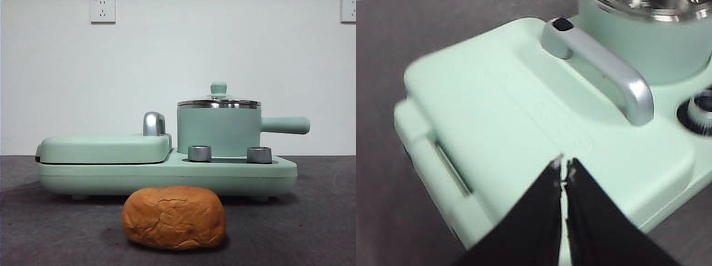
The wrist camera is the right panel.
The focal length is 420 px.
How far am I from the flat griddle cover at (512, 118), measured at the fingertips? 9.8 in.
